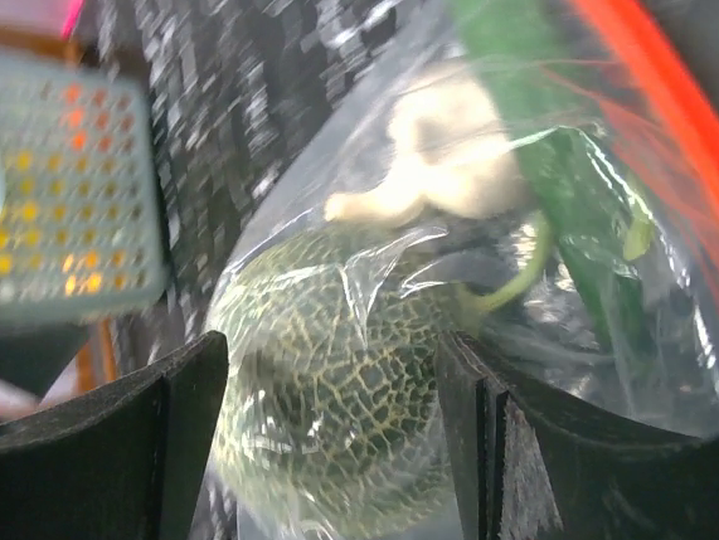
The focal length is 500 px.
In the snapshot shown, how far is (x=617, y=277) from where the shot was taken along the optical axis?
0.181 m

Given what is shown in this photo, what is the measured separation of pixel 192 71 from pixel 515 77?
0.331 metres

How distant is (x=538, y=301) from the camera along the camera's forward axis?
7.75 inches

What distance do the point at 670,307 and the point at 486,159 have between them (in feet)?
0.281

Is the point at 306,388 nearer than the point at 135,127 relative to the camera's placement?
Yes

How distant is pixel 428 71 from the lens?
0.745ft

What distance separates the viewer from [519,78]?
7.74 inches

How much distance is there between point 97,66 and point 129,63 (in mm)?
130

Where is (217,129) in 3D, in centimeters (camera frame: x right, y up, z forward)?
(-11.7, 11.6, 40.8)

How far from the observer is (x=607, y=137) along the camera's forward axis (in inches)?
7.00

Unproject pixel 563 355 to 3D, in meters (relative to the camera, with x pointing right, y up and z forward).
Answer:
(0.080, -0.034, 0.193)

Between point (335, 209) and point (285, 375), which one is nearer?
point (285, 375)

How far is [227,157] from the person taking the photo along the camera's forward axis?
399 millimetres

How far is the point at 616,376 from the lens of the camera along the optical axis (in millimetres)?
183

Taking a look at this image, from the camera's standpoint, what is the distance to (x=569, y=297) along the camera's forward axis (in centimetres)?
19.2

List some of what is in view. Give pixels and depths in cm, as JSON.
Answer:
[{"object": "netted green melon", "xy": [333, 393], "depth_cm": 15.6}]

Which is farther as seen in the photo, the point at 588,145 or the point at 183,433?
the point at 588,145

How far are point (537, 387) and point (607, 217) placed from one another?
10.8 centimetres
